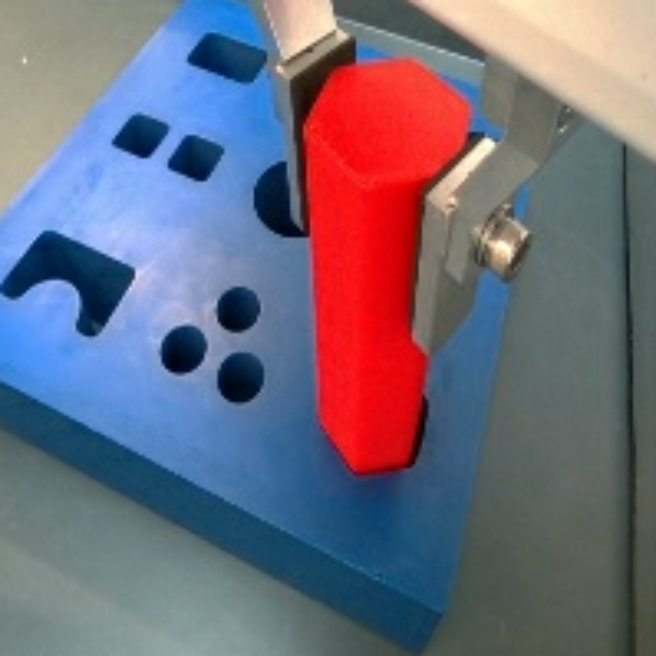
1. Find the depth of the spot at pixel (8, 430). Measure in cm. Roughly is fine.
The spot at pixel (8, 430) sits about 25 centimetres away.
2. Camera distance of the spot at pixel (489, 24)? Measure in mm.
Around 77 millimetres.
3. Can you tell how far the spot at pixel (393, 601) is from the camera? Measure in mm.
That's 184 millimetres.
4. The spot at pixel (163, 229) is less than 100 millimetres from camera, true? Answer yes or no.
No
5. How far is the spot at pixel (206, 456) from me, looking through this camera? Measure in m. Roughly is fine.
I'd say 0.20 metres.
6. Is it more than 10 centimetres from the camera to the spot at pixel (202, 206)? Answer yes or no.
Yes
